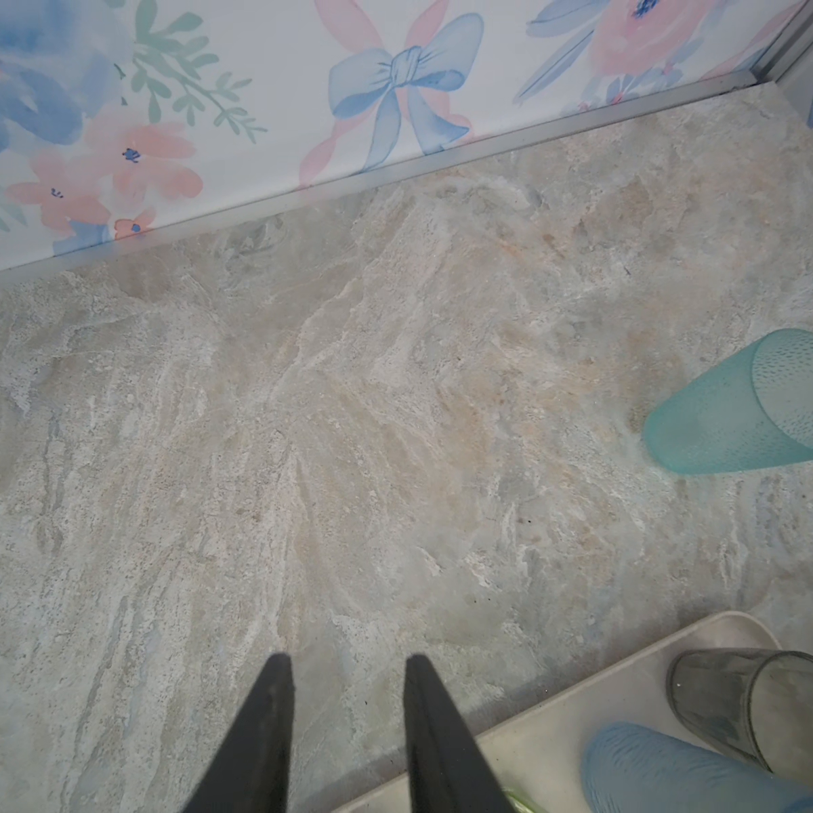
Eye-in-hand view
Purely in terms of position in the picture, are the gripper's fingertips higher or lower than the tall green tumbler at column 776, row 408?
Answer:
lower
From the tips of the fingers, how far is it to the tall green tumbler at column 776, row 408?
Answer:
around 33.0 centimeters
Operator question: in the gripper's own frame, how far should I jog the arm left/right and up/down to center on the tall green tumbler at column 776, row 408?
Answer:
26.5 centimeters right, 3.8 centimeters down
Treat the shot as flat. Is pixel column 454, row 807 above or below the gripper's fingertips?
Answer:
below
